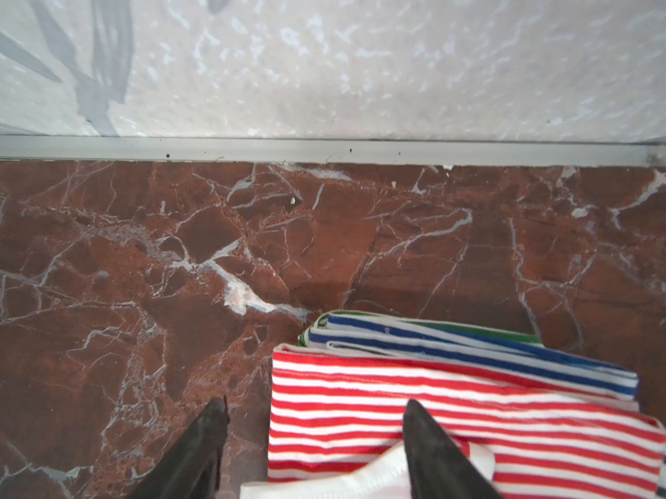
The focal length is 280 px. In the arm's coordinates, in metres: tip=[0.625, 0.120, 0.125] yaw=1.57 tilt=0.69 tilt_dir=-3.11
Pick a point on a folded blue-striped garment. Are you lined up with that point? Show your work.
Folded blue-striped garment: at (462, 349)
Going straight down, the gripper lands at: (316, 373)
Error right in the picture ≈ 0.094 m
Error up in the picture ≈ 0.011 m
Picture right, in the arm's axes = (cos(yaw), sin(yaw)) = (cos(1.57), sin(1.57)) = (0.001, 1.000)
Picture up, in the arm's axes = (-sin(yaw), cos(yaw)) = (-1.000, 0.001)
Move = error right × picture right + error up × picture up = 0.094 × (0.001, 1.000) + 0.011 × (-1.000, 0.001) = (-0.011, 0.094) m
Goal = tip + move = (0.625, 0.120) + (-0.011, 0.094) = (0.614, 0.214) m
Distance to move = √((-0.011)² + 0.094²) = 0.095 m
Lined up (within 0.02 m)? 0.095 ≥ 0.02, so no
